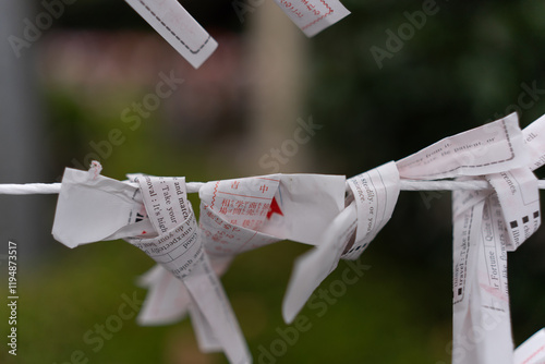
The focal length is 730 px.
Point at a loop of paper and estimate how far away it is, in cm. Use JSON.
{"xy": [341, 232], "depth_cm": 24.8}
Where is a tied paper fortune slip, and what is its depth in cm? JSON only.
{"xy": [262, 216], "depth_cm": 26.6}
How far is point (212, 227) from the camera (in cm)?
26.4
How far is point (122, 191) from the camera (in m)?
0.253
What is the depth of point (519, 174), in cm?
26.4
